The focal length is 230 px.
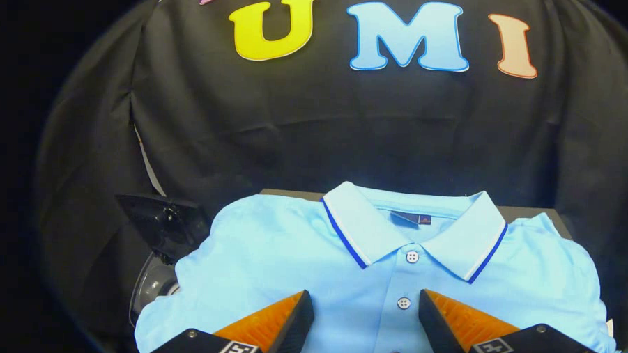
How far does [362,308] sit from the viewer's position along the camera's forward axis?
0.120 meters

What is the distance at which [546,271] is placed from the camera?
89 mm

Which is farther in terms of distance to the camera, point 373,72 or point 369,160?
point 369,160

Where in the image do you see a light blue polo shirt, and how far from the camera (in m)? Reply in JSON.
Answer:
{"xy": [280, 256], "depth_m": 0.173}

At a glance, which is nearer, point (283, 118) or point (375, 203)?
point (375, 203)

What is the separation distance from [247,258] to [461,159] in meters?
0.744

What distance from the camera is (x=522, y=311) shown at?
0.073 m

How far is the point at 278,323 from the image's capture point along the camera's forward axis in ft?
0.309

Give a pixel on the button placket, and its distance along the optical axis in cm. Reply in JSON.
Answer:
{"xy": [402, 319], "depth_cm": 10.5}

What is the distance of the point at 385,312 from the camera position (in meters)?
0.112

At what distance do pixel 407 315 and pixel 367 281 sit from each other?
1.56 inches

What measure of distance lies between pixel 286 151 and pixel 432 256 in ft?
2.446

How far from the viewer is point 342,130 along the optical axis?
750 mm

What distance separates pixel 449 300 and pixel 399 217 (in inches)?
3.91

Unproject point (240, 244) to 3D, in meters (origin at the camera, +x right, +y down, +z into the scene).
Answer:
(-0.069, 0.066, 0.189)

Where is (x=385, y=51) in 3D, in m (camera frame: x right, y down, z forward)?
(0.181, -0.446, 0.571)

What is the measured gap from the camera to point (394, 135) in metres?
0.700

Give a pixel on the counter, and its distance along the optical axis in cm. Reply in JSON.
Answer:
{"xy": [524, 211], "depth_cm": 16.5}

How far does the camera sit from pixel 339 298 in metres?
0.131

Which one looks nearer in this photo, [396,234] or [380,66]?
[396,234]
